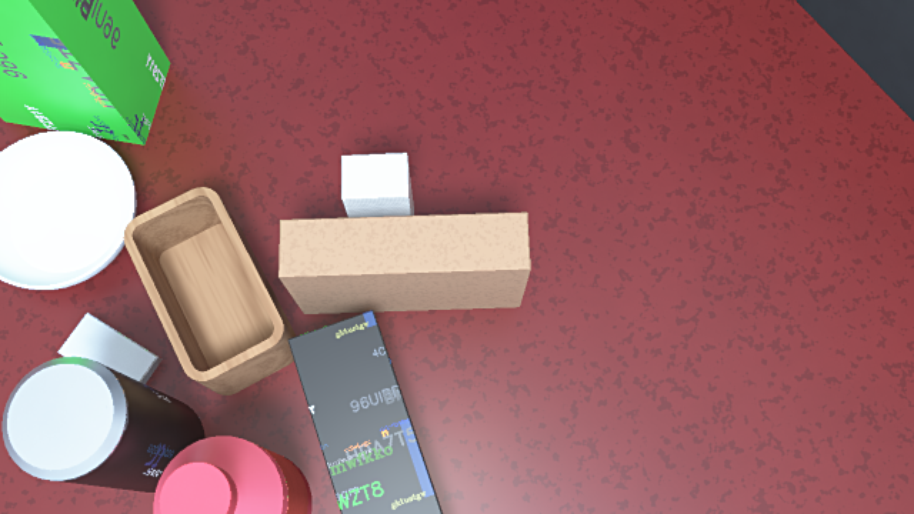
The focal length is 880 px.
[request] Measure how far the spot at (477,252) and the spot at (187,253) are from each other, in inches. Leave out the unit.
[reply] 7.5
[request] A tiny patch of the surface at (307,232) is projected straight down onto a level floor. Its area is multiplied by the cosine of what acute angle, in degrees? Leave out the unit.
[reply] 0
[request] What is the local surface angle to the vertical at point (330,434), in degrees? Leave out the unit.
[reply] 90
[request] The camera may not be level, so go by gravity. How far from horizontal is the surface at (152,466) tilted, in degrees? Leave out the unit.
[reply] 90
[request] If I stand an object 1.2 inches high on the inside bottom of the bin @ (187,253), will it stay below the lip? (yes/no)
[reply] Yes
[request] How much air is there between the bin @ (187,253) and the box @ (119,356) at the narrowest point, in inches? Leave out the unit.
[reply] 0.7
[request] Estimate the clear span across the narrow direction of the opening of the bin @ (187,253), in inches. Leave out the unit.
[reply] 1.8
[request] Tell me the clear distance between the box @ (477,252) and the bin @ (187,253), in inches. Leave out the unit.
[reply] 0.4
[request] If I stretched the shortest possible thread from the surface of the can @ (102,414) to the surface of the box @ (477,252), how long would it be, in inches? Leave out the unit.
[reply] 3.3
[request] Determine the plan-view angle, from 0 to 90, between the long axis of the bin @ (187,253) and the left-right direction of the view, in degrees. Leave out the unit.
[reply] 61
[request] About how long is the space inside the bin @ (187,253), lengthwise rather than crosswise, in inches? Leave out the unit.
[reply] 3.7
